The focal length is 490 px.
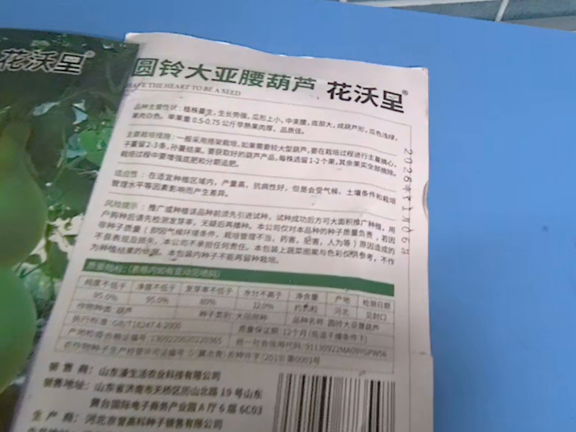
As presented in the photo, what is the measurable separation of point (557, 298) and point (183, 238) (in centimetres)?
11.9

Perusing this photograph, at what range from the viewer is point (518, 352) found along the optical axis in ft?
0.458

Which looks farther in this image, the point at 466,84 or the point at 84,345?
the point at 466,84

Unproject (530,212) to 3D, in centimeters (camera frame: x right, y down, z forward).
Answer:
(8.6, -0.1, 16.1)

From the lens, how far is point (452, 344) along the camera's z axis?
0.465 feet

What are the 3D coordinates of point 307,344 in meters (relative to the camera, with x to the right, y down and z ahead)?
(0.007, 0.034, 0.143)

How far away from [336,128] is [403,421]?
0.093 meters

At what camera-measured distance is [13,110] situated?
0.597 feet

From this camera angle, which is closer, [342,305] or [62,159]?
[342,305]

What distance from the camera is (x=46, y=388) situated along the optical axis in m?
0.142

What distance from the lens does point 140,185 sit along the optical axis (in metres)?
0.168

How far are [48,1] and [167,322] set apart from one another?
0.128m

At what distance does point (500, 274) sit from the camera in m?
0.151

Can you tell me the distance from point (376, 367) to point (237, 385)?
3.8cm

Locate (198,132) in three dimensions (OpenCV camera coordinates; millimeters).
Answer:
(-28, -26, 177)

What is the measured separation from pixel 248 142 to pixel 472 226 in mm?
81

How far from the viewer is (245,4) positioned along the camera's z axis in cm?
20.7

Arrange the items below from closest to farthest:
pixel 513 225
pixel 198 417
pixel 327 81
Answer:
pixel 198 417 → pixel 513 225 → pixel 327 81

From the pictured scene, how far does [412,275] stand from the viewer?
0.152 m

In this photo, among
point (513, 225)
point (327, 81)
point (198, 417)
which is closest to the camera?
point (198, 417)

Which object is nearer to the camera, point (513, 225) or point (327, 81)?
point (513, 225)

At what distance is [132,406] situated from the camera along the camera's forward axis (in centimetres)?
13.9

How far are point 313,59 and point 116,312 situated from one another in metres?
0.106
